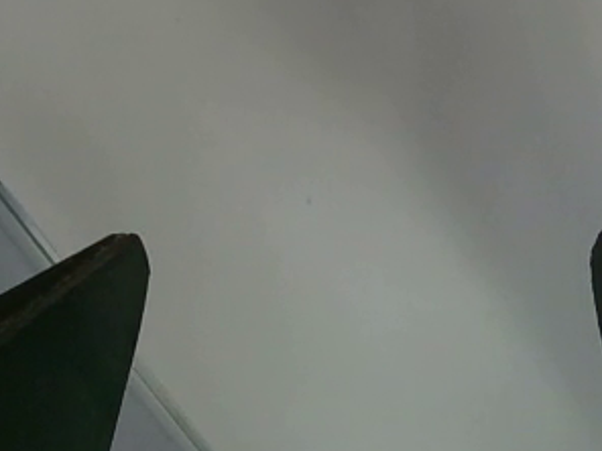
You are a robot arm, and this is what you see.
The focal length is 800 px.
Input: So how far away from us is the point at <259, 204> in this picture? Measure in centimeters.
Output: Depth: 32.3 centimeters.
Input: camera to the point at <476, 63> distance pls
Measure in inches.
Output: About 10.1 inches from the camera.
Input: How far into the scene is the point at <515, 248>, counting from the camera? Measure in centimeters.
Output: Somewhere near 28.6 centimeters.
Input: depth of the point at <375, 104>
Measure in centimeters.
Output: Looks like 28.0 centimeters.
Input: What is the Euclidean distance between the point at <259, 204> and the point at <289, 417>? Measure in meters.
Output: Around 0.112 meters.
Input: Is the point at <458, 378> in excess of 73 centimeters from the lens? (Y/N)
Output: N
